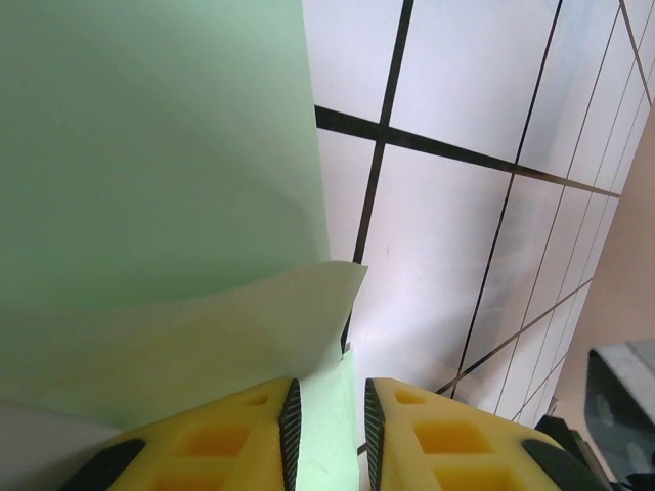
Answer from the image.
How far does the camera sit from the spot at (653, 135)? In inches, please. I'd estimate 19.0 inches.
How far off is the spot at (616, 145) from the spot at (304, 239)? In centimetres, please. Roughly 37.5 centimetres.
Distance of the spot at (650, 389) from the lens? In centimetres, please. 11.4 centimetres.
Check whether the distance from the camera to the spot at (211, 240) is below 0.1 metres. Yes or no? yes
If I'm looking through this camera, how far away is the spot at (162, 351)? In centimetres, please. Its depth is about 6.7 centimetres.
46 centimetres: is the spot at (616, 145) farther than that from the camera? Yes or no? no
